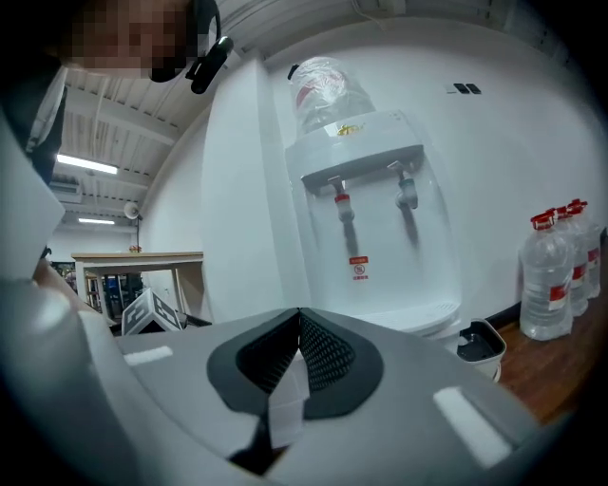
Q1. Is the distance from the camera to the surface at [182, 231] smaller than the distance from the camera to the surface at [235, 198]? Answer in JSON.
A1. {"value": false}

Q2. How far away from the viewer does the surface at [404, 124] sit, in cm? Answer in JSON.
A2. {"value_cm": 19.5}

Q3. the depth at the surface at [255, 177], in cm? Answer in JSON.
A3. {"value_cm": 58.2}

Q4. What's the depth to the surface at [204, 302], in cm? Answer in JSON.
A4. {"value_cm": 111.2}

